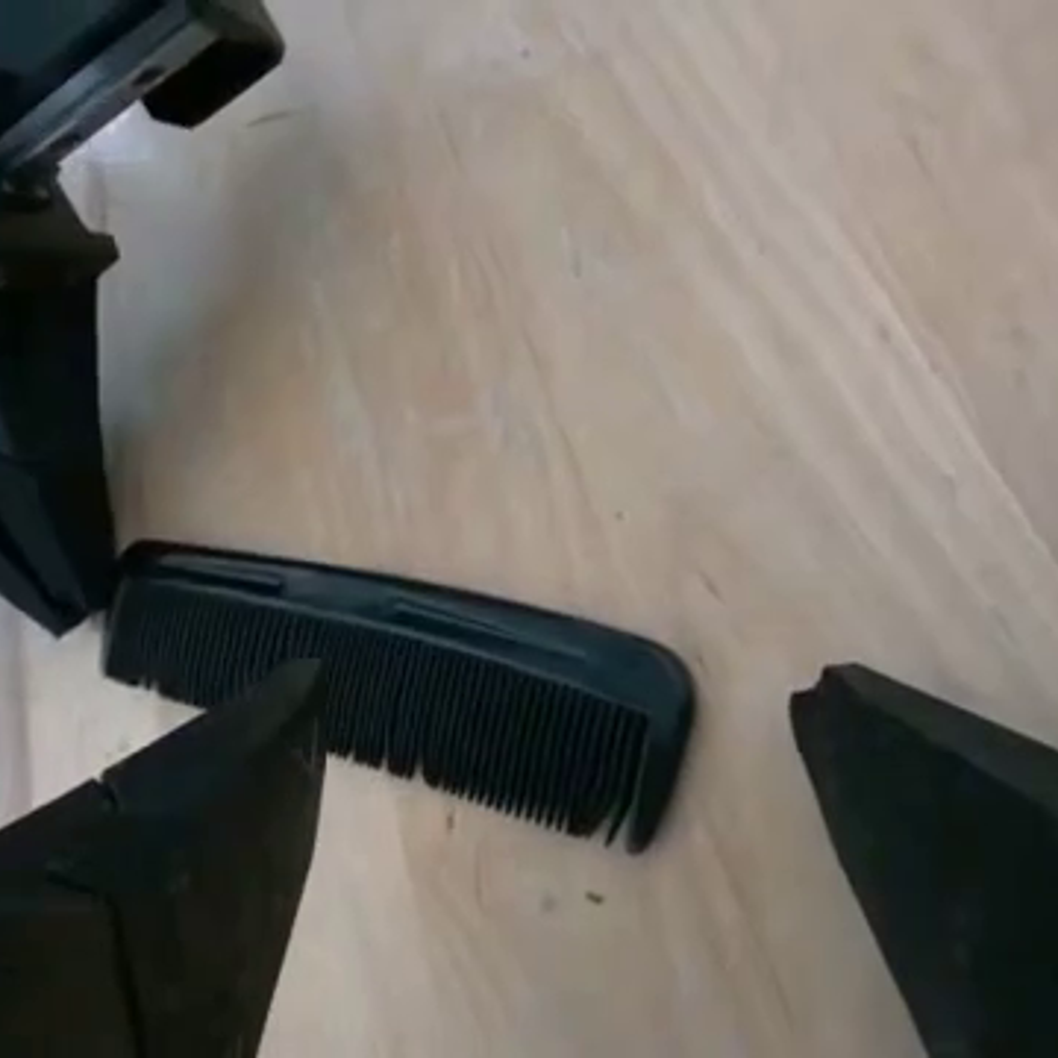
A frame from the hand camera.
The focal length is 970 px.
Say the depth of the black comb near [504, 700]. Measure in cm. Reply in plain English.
Measured from the camera, the black comb near [504, 700] is 13.5 cm away.
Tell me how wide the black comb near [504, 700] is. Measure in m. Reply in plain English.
Width-wise, the black comb near [504, 700] comes in at 0.029 m.
